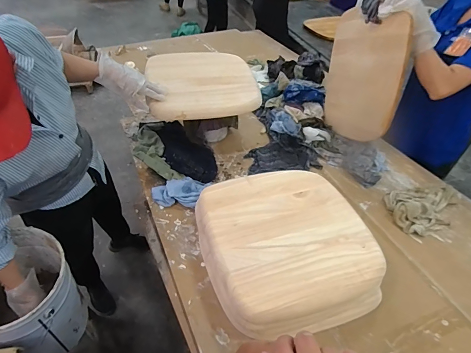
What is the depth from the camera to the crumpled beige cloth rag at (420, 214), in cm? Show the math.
Opposite edges: (383, 199), (456, 199)
Actual span across the line of sight ≈ 23.1 cm
Span in pixels = 456 − 383 = 73 px
Focal length ≈ 310 px
Distance = focal length × actual span ÷ span in pixels = 310 × 23.1 ÷ 73 = 98.1 cm
